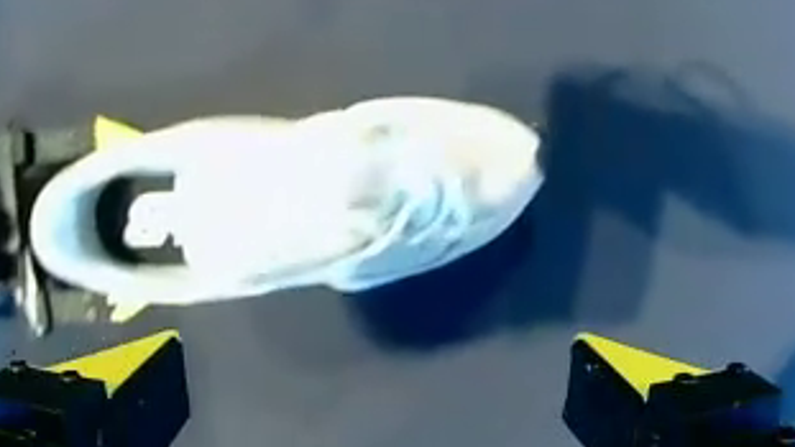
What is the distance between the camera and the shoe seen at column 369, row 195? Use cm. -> I'd estimate 25.5 centimeters.
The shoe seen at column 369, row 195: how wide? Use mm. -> 82 millimeters wide.
